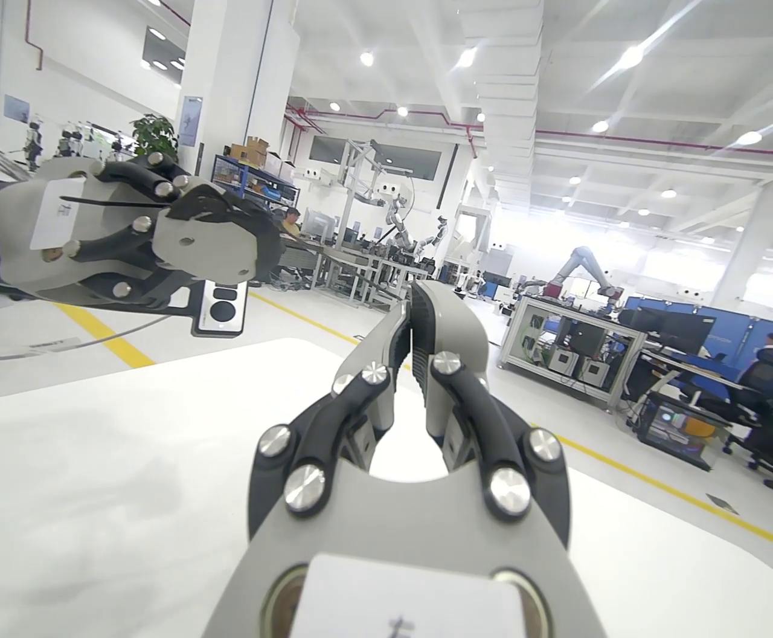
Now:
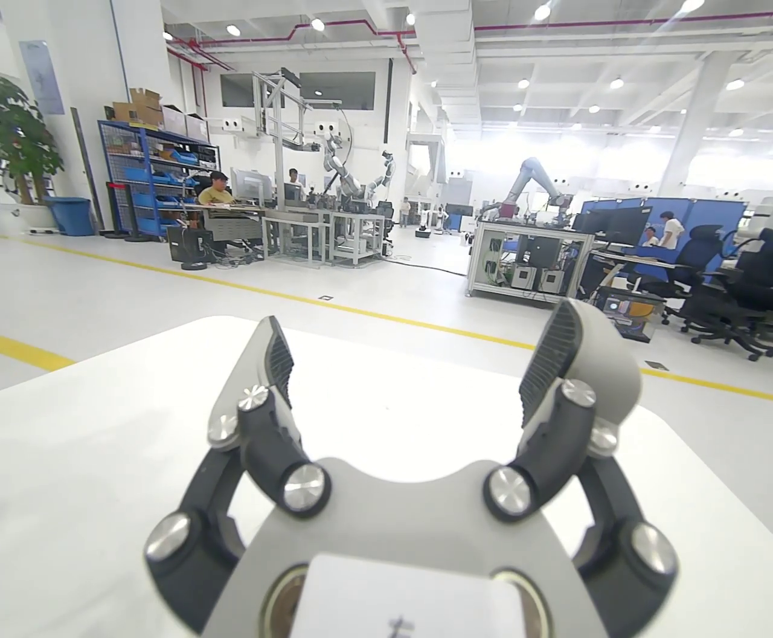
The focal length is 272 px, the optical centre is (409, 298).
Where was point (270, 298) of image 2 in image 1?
[309, 326]
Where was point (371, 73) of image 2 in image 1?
[438, 152]
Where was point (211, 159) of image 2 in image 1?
[291, 198]
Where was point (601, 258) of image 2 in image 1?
[652, 360]
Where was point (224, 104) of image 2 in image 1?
[311, 157]
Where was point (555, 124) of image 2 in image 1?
[602, 219]
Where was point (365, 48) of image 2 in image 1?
[437, 133]
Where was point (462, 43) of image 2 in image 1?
[523, 141]
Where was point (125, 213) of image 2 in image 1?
hidden
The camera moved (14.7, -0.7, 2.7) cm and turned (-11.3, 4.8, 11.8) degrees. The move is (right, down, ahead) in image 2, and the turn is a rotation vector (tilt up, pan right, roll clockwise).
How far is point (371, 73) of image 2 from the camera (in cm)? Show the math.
In image 1: (438, 152)
Lens distortion: small
With the camera's turn undone = (438, 152) rotated by (11.3, -4.8, -11.8) degrees = (377, 73)
Disparity in x = 377 - 371 = 6 px, too small to triangulate
Depth by eye ≈ 554.1 cm
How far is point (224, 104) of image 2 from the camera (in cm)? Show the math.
In image 1: (311, 157)
Lens distortion: small
With the camera's turn undone = (311, 157) rotated by (11.3, -4.8, -11.8) degrees = (231, 104)
Disparity in x = 231 - 224 = 7 px, too small to triangulate
Depth by eye ≈ 563.6 cm
